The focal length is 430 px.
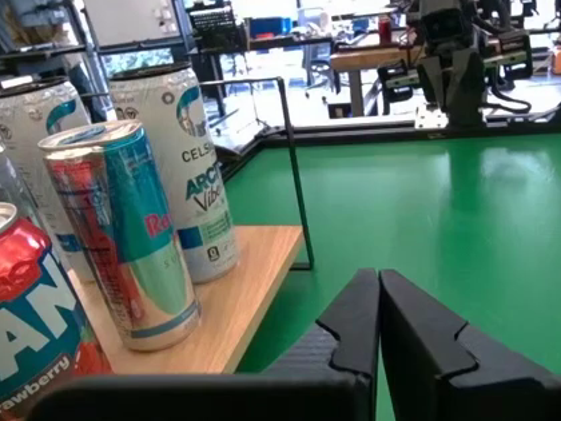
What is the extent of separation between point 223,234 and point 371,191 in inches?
11.11

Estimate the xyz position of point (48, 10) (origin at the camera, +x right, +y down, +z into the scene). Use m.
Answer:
(-1.872, -1.637, 3.779)

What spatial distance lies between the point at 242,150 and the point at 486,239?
1.543ft

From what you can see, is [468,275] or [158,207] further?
[468,275]

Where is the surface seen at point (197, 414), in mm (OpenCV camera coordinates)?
(-7, 17, 37)

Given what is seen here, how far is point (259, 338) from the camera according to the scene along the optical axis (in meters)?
0.34

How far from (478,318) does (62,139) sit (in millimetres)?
304

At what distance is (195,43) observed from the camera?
12.160 feet

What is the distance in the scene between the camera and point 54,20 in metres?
3.80

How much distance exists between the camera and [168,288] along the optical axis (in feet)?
0.92

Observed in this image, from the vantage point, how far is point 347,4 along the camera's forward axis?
3.77 m

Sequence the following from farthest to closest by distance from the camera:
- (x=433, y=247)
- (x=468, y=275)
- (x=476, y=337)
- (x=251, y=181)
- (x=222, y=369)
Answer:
(x=251, y=181) > (x=433, y=247) > (x=468, y=275) > (x=222, y=369) > (x=476, y=337)

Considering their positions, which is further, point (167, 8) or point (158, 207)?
point (167, 8)

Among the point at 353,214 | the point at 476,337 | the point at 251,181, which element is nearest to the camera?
the point at 476,337

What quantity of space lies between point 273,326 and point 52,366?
0.616 feet

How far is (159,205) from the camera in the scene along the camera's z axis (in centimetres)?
26.5

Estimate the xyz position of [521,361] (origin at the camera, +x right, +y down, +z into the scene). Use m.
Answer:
(0.034, 0.021, 0.057)

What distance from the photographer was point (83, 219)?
0.827 feet

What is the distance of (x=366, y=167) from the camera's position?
653mm

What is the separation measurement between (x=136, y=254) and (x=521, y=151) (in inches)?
22.58

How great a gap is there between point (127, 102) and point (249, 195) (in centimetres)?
34.7

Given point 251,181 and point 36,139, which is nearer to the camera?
point 36,139

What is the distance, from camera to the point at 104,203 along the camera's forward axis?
24.7 centimetres
